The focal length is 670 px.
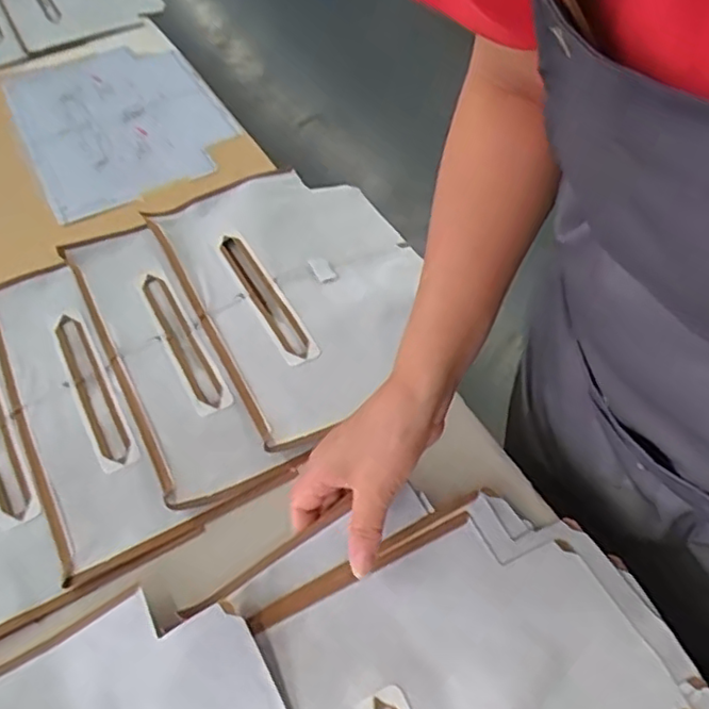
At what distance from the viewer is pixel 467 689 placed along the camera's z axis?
41.9 cm

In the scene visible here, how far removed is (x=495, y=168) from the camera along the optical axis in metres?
0.437

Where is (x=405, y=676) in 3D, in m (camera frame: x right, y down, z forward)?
(0.032, 0.203, 0.426)

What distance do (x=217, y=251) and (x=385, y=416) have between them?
0.341m

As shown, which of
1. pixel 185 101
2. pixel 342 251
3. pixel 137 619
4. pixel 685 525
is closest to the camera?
pixel 137 619

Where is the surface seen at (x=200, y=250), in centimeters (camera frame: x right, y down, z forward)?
(-15.9, -10.7, 69.7)

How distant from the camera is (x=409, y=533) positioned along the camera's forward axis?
1.586ft

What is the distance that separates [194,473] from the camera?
52.7cm

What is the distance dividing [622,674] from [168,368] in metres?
0.419

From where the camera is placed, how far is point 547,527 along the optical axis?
0.490m

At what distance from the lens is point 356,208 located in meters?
0.736

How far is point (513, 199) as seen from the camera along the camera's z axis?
17.19 inches

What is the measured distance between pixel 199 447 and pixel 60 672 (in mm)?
180

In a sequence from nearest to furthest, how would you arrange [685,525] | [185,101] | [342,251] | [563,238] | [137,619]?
[563,238] → [137,619] → [685,525] → [342,251] → [185,101]

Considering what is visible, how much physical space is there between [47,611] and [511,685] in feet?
1.043

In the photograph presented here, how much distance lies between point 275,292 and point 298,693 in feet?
1.152

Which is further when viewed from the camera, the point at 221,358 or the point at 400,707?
the point at 221,358

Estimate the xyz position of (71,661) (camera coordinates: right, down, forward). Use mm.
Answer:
(-188, 205, 449)

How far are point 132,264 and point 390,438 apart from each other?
0.389 m

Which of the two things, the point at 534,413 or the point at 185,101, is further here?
the point at 185,101

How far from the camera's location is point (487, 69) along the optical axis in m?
0.433

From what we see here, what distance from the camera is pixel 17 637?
1.522 feet

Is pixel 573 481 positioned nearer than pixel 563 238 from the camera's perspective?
No
